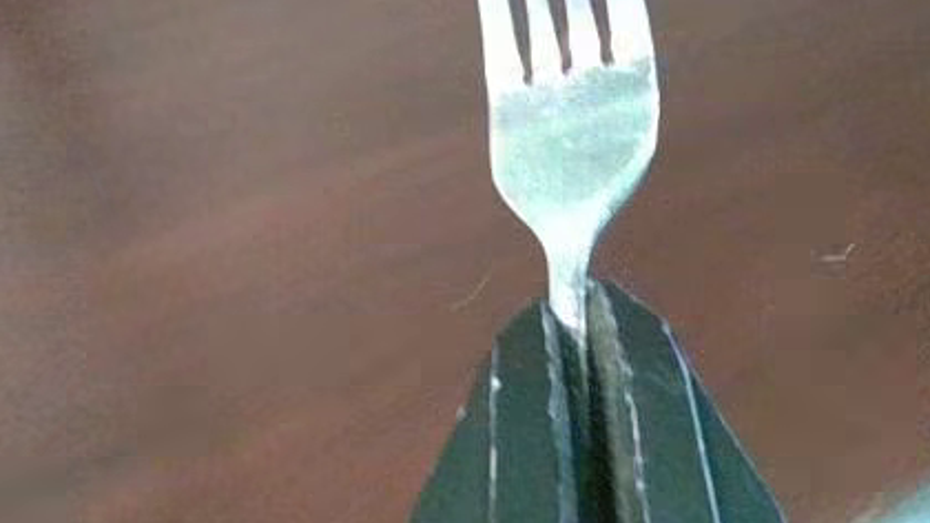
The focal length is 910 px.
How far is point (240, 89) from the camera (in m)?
0.38
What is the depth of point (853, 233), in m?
0.29
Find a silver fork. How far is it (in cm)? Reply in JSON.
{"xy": [576, 125], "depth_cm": 12.6}
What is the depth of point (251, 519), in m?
0.25
